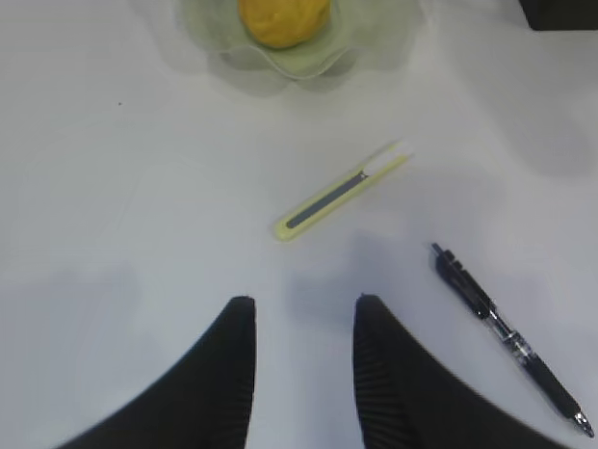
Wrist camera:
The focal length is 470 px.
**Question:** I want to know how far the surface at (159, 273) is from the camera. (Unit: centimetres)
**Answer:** 31.7 centimetres

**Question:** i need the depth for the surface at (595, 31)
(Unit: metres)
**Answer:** 0.442 metres

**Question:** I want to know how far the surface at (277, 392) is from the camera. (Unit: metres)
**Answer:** 0.294 metres

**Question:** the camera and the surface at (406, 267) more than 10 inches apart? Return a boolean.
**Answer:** true

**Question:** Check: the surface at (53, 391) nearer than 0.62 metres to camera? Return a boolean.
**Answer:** true

